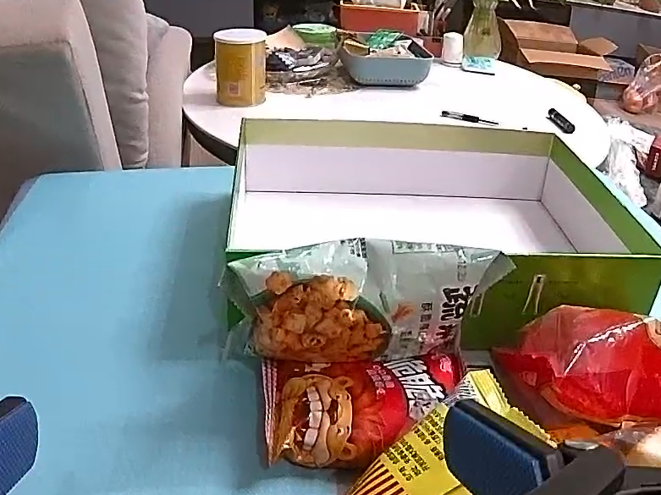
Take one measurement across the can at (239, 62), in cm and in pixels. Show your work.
Real size ≈ 12.5 cm
Edge pixels: (239, 28), (239, 106)
Apparent size = 106 - 28 = 78 px
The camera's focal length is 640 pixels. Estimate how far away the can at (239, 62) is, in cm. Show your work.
Depth = focal length · real size / apparent size = 640 · 12.5 / 78 = 102.6 cm
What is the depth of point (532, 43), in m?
2.10
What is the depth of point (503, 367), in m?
0.34
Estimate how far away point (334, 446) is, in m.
0.28
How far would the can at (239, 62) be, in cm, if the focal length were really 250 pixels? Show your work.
Depth = focal length · real size / apparent size = 250 · 12.5 / 78 = 40.1 cm
